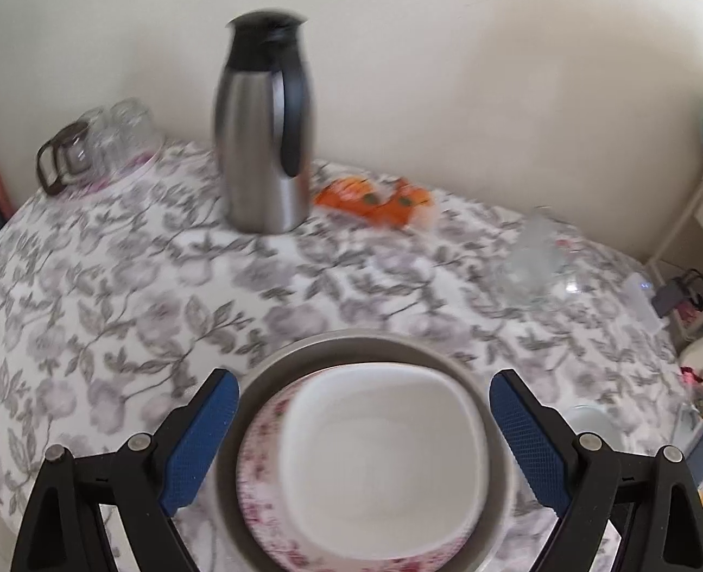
Operator: Compute the norm of the vector from the counter located at x=92, y=299 to the spot at pixel x=530, y=353. [inches] Use a full sentence.
Robot: The straight-line distance between the counter located at x=92, y=299 and the spot at pixel x=530, y=353 is 21.3in.
Operator: What distance separates the steel thermos jug located at x=265, y=125 from the camera (inches)? Use a full sentence.
Robot: From where the picture was taken, the steel thermos jug located at x=265, y=125 is about 12.6in away.
Operator: From this vantage point, how far off is the counter located at x=92, y=299 (inches)? Use a full sentence.
Robot: The z-distance from the camera to the counter located at x=92, y=299 is 12.7in.
Operator: Camera-to-orange snack packet located at x=374, y=196 range (inches)? Use a full sentence.
Robot: The depth of the orange snack packet located at x=374, y=196 is 17.7in.
Operator: hey which is further back, the floral plate located at x=265, y=522 or the round metal tray located at x=357, y=341
Use a full sentence.
Robot: In this photo, of the floral plate located at x=265, y=522 and the round metal tray located at x=357, y=341, the more distant one is the round metal tray.
Operator: Please report the distance between the lens and the spot at pixel x=210, y=106. [inches] Use a full sentence.
Robot: The spot at pixel x=210, y=106 appears at a camera distance of 20.9in.
